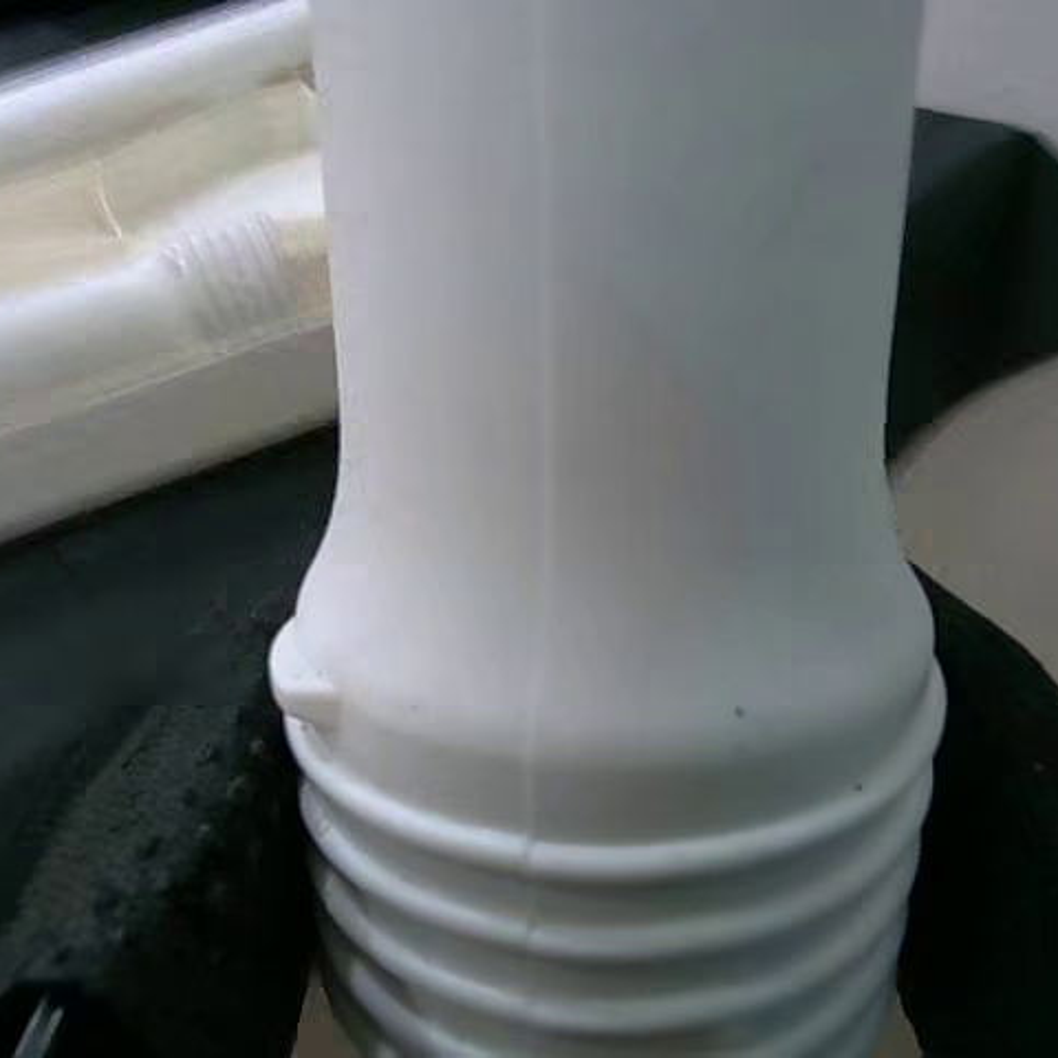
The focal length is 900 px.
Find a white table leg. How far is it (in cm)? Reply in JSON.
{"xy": [609, 441], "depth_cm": 5.6}
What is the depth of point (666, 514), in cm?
5.6
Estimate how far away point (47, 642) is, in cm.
22.2
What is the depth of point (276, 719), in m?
0.07
